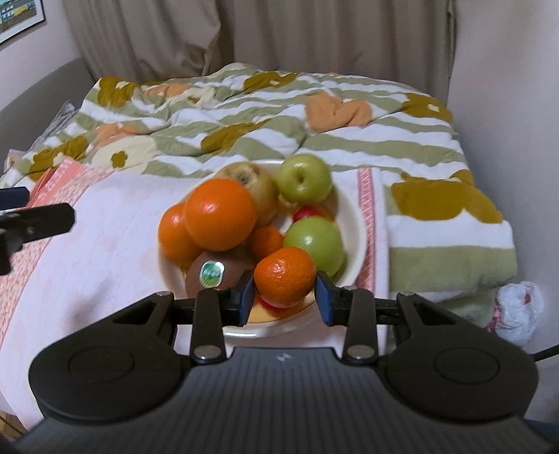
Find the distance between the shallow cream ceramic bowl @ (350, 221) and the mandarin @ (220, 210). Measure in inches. roughly 4.9 in
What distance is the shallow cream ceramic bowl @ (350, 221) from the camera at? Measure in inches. roughly 9.6 in
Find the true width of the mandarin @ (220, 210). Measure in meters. roughly 0.057 m
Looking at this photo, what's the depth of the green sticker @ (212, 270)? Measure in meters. roughly 0.194 m
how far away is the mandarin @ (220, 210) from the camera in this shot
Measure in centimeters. roughly 18.8 cm
